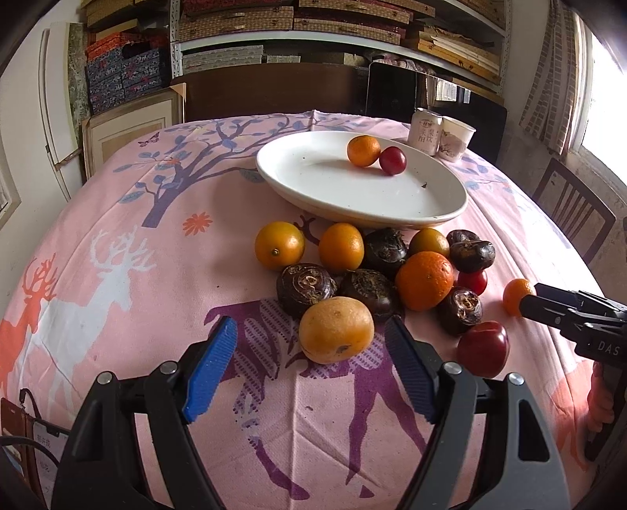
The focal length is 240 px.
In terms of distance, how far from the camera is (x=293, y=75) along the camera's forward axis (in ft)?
2.857

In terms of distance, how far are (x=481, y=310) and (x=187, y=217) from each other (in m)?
0.284

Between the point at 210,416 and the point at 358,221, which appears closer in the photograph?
the point at 210,416

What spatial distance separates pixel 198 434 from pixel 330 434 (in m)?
0.075

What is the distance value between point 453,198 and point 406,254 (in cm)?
13.4

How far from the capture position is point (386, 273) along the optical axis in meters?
0.174

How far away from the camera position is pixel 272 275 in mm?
184

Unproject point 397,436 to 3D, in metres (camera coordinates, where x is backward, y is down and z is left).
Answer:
(-0.104, 0.103, -0.050)

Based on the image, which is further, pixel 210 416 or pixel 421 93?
pixel 421 93

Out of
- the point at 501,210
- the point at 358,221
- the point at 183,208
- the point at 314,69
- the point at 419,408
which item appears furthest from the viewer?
the point at 314,69

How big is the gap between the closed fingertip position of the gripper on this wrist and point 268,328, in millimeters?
38

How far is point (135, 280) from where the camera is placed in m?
0.168

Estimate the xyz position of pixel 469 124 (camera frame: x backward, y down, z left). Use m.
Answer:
(-0.991, -0.756, -0.904)

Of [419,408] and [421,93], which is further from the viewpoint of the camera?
[421,93]

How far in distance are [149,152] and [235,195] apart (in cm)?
29.8

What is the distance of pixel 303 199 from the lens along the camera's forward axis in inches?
7.41

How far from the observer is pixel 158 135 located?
16.92 inches

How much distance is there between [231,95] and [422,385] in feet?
3.972

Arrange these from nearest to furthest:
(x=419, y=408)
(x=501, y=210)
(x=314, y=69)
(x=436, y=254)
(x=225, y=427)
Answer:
1. (x=419, y=408)
2. (x=225, y=427)
3. (x=436, y=254)
4. (x=501, y=210)
5. (x=314, y=69)

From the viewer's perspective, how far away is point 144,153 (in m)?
0.365

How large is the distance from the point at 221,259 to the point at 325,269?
0.088 meters

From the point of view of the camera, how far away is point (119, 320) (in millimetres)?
140

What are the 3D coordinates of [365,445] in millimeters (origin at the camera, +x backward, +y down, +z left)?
(-102, 104, -31)

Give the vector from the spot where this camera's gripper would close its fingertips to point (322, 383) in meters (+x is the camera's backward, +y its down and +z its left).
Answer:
(0.001, 0.039, -0.007)

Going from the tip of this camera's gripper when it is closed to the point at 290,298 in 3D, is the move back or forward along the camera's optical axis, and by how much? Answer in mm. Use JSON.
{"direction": "forward", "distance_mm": 20}

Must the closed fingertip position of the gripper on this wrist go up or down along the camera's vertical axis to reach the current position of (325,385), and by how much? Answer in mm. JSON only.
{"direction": "down", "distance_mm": 40}

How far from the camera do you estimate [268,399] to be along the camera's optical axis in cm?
12.1
